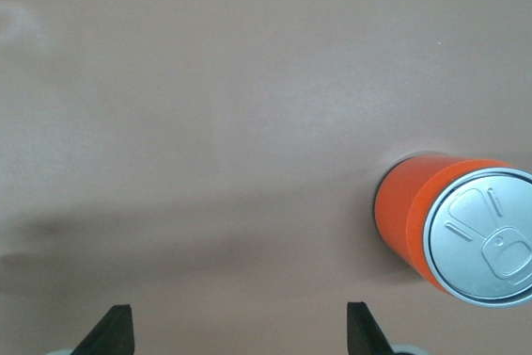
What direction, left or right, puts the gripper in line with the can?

right

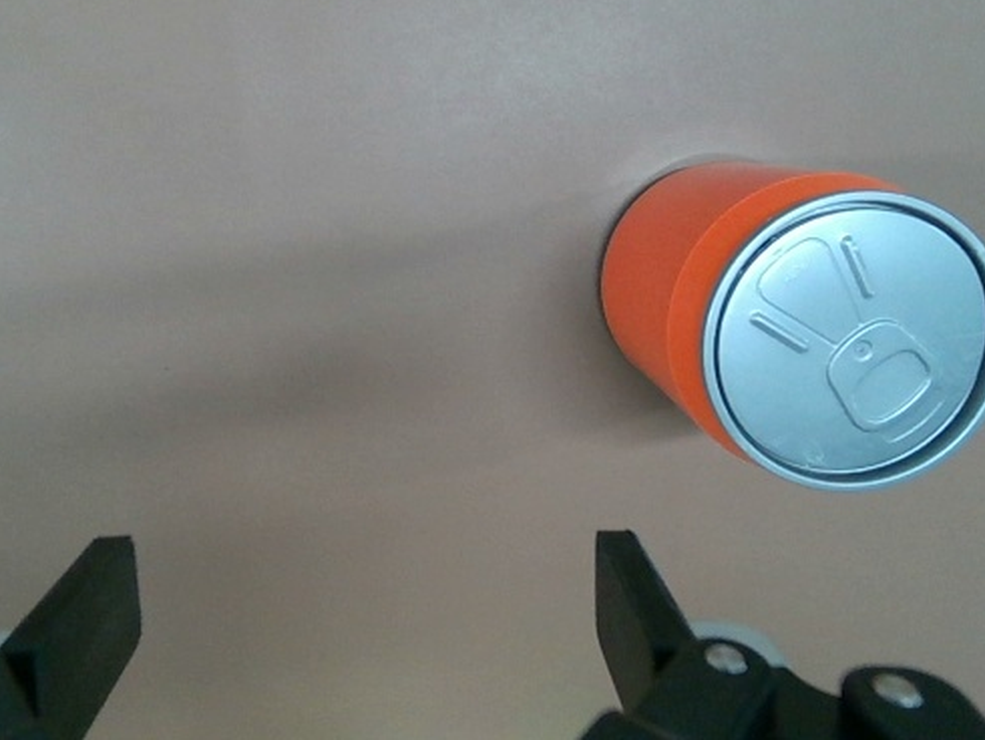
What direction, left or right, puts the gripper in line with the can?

right

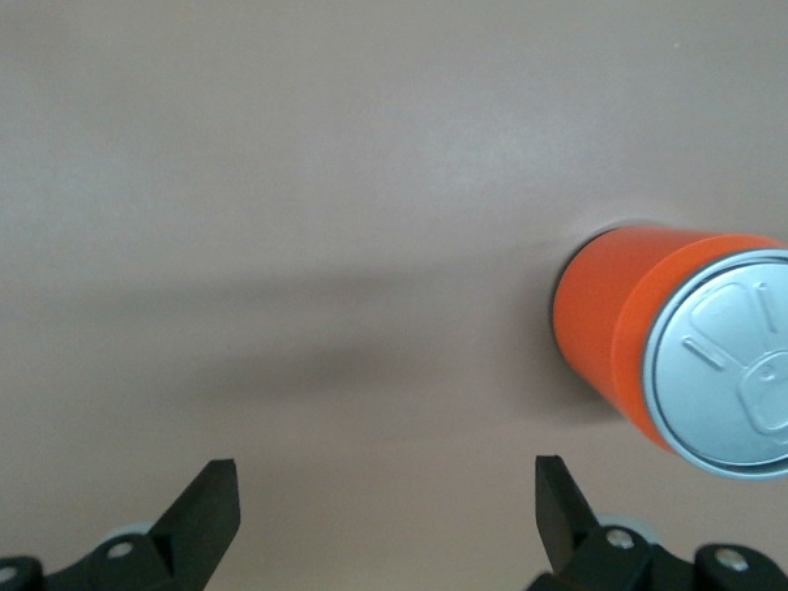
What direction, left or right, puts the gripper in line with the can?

right

